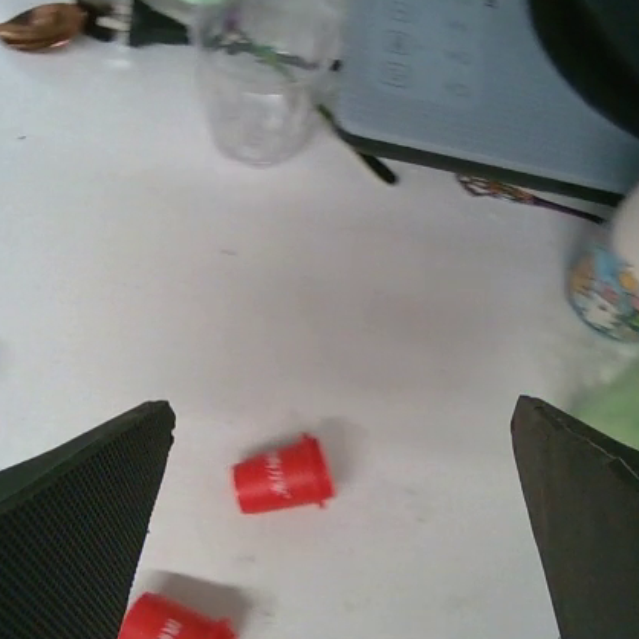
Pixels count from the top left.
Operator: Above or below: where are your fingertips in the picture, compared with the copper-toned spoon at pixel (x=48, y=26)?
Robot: In the picture, the fingertips are below the copper-toned spoon at pixel (x=48, y=26).
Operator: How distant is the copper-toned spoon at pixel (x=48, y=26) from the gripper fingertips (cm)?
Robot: The copper-toned spoon at pixel (x=48, y=26) is located 33.6 cm from the end effector's fingertips.
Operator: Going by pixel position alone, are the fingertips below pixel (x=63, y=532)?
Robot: No.
